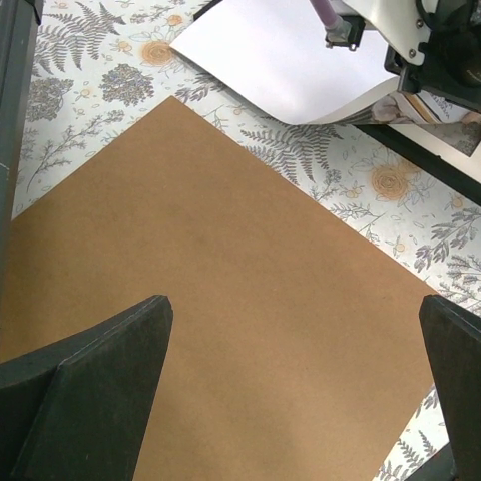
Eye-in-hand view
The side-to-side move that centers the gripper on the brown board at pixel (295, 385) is 6 millimeters to the left.
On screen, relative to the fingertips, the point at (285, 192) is higher.
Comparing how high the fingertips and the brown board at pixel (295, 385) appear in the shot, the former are higher.
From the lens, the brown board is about 379 millimeters away.
